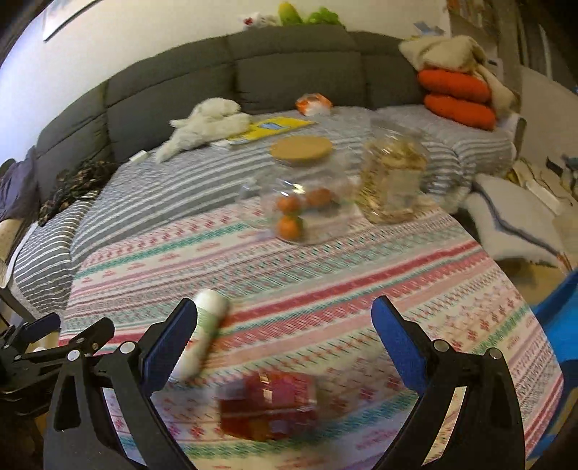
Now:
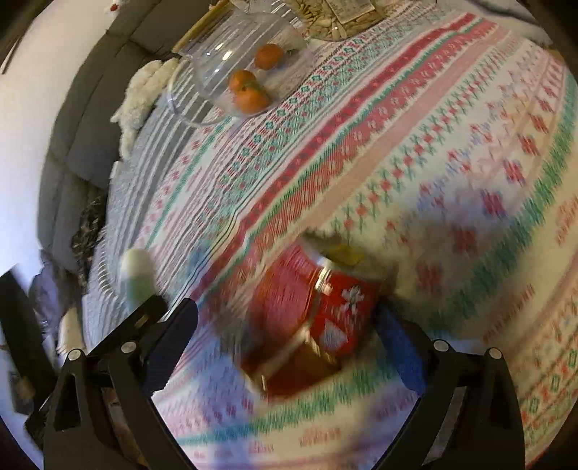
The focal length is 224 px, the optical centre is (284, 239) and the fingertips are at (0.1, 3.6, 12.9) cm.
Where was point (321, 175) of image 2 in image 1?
[305, 320]
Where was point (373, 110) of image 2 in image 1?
[359, 298]
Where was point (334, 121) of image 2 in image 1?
[332, 290]
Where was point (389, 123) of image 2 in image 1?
[363, 312]
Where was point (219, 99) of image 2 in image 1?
[267, 205]
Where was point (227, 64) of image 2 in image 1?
[292, 193]
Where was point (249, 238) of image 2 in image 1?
[237, 328]
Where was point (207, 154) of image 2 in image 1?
[230, 236]
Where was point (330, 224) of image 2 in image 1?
[296, 352]
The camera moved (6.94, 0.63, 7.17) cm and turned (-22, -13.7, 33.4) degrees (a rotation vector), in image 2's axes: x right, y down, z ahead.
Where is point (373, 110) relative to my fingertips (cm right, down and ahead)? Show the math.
Same point in image 1: (359, 298)
Lens distortion: too large to triangulate
Depth ≈ 13.9 cm
Right of the camera ≈ 6.8 cm
Down from the camera ≈ -9.8 cm
From the fingertips = (right, down, depth) - fingertips = (6.8, -9.8, 13.9) - (0.1, 3.6, 12.9) = (6.7, -13.4, 1.0) cm
Would closing now pinch that exact spot? no
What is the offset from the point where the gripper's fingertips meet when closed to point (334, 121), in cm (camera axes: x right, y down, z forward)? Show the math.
Same point in image 1: (332, 290)
Lens distortion: significant, but it mostly cancels in the depth
With the camera's turn undone = (332, 290) rotated by (22, 13.7, -33.4) degrees = (388, 152)
Parallax in x = 388 - 334 = 54 px
Pixels from centre = 388 - 284 = 104 px
Depth = (focal length × move right - pixels from centre × move ahead) / parallax = (224 × 6.94 - 104 × 7.17) / 54 = (1554.56 - 745.68) / 54 = 808.88 / 54 = 15.0 cm
Right of the camera ≈ 3.8 cm
Down from the camera ≈ -9.0 cm
From the fingertips = (right, down, depth) - fingertips = (3.8, -9.0, 15.0) - (0.1, 3.6, 12.9) = (3.7, -12.6, 2.1) cm
Would closing now pinch that exact spot? no
